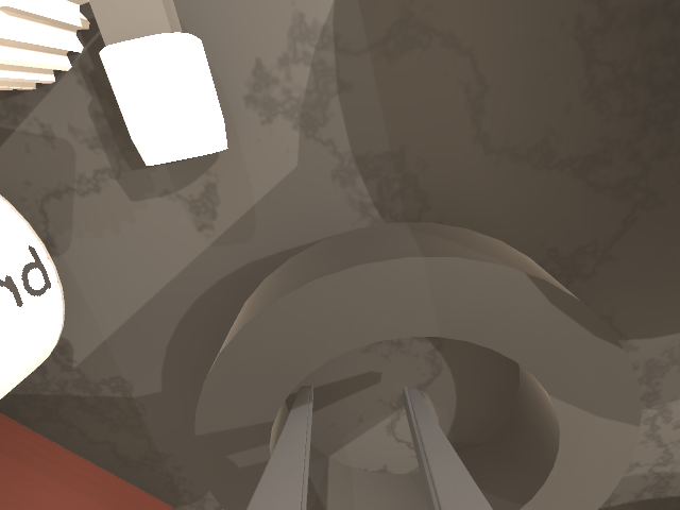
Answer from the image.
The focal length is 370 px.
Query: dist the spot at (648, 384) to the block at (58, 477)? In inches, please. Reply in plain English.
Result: About 7.7 inches.
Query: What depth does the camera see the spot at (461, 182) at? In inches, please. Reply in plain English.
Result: Estimated at 3.8 inches.
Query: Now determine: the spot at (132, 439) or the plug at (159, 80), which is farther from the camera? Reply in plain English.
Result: That would be the spot at (132, 439).
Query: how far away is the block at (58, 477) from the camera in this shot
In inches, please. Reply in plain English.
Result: About 4.9 inches.
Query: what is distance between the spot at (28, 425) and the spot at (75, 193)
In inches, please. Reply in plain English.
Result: Around 3.5 inches, point to point.
